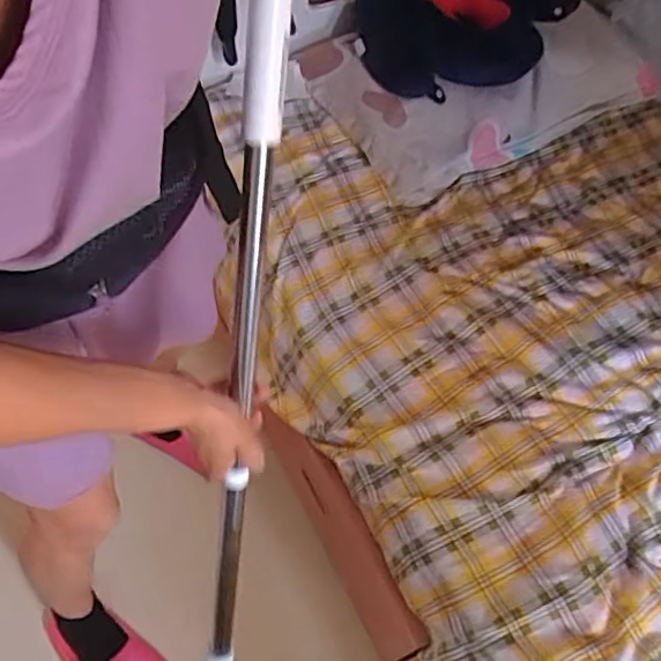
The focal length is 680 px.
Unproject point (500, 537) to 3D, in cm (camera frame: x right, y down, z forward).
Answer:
(20.9, 25.4, 84.8)

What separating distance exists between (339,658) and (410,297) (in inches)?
23.51

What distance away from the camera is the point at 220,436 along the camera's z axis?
560mm

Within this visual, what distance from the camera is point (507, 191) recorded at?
1.125 meters

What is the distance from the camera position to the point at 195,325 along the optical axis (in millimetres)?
788

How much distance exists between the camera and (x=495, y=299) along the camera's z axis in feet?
3.293

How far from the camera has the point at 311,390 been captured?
3.210 ft

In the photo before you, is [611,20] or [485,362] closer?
[485,362]

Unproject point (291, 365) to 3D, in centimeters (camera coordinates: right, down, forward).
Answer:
(-5.7, 5.1, 100.0)

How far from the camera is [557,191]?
1.142 m

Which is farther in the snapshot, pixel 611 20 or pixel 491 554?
pixel 611 20

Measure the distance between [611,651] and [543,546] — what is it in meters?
0.129

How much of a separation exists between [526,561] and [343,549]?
0.337 metres

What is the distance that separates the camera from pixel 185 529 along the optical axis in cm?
113.4

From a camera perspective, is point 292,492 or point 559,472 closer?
point 559,472

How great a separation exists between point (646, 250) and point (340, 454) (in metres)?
0.581

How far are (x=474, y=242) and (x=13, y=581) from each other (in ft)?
3.032

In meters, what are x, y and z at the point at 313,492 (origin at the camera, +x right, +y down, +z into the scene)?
(-0.027, 0.264, 1.120)

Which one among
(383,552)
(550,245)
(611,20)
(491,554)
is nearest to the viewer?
(491,554)

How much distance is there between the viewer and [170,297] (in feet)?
2.410

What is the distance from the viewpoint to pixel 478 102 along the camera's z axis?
3.686 feet

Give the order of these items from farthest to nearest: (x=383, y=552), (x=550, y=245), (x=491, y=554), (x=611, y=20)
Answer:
(x=611, y=20)
(x=550, y=245)
(x=383, y=552)
(x=491, y=554)

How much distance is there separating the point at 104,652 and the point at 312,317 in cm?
59.9
